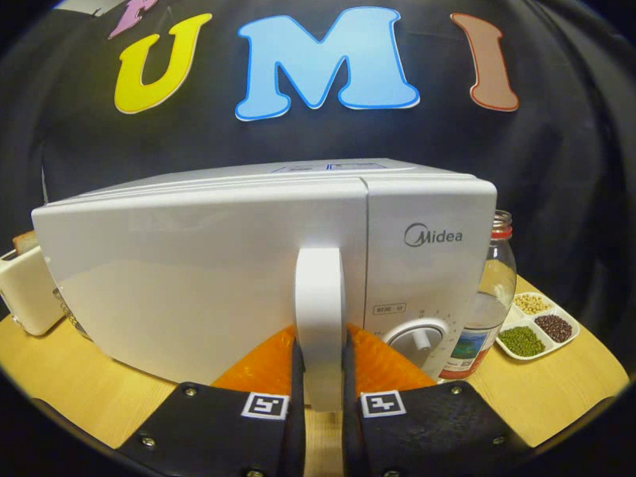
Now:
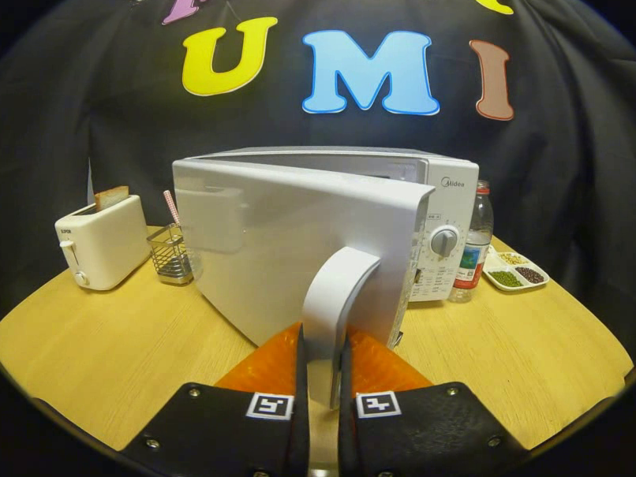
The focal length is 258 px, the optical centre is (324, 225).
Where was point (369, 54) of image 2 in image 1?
[319, 38]
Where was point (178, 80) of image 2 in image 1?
[111, 98]
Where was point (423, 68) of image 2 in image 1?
[392, 48]
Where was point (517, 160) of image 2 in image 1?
[528, 162]
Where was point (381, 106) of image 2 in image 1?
[337, 101]
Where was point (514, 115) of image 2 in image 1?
[520, 104]
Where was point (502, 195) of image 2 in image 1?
[512, 205]
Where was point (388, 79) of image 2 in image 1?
[345, 64]
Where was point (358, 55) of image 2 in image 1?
[305, 40]
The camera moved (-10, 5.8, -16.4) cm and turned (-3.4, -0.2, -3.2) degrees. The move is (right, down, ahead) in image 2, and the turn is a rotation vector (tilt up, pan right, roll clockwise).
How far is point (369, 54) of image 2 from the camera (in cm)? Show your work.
Match in image 1: (319, 38)
Lens distortion: too large to triangulate
Estimated depth ≈ 51.7 cm
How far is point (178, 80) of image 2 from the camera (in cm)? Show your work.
Match in image 1: (111, 98)
Lens distortion: too large to triangulate
Estimated depth ≈ 57.0 cm
